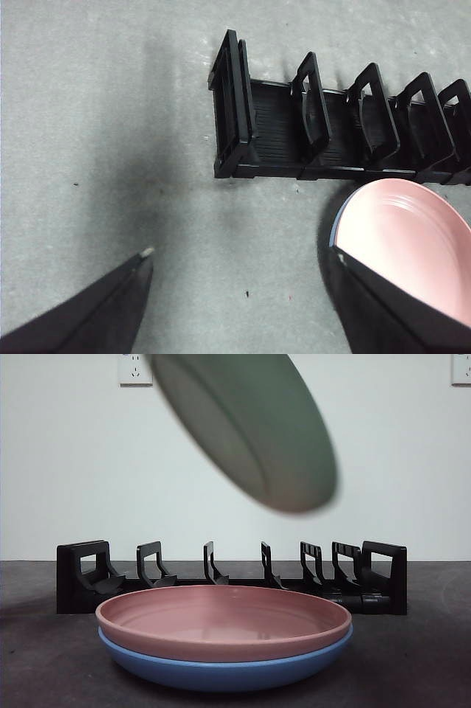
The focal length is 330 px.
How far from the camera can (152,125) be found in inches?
13.37

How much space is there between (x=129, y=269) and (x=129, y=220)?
0.20 m

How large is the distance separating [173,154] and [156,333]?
0.529 ft

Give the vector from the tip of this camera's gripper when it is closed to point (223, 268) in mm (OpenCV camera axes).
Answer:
(-17, 54, 185)

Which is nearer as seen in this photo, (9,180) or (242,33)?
(9,180)

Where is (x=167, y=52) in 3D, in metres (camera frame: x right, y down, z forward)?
(-0.083, -0.141, 0.379)

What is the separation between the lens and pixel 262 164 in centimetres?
33.6

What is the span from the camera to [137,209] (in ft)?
1.00

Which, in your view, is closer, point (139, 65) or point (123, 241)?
point (123, 241)

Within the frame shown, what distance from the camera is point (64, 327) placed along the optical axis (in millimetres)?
75

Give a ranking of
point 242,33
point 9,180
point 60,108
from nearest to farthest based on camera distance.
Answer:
point 9,180, point 60,108, point 242,33

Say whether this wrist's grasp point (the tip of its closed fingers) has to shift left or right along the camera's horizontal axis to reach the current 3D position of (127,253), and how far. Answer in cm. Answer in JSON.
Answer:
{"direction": "left", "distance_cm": 9.8}

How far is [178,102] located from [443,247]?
0.34 meters

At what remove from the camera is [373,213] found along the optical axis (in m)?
0.37

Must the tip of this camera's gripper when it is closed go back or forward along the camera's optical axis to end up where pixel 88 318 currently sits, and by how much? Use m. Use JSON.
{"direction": "back", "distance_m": 0.043}

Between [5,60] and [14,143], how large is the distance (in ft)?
0.29

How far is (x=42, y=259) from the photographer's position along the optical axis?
266 millimetres

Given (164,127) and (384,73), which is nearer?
(164,127)

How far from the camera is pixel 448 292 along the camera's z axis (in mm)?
356

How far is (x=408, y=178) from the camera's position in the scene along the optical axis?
1.310ft

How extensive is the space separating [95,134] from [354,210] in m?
0.27

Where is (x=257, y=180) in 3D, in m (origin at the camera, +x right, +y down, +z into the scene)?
(0.017, 0.003, 0.354)

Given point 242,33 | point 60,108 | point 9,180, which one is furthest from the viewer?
point 242,33

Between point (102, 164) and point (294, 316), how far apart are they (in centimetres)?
22.7

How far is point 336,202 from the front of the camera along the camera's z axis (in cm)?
37.6

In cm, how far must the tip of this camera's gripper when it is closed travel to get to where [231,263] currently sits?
19.6

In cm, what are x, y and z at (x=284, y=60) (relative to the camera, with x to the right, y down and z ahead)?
(5.6, -15.2, 43.3)
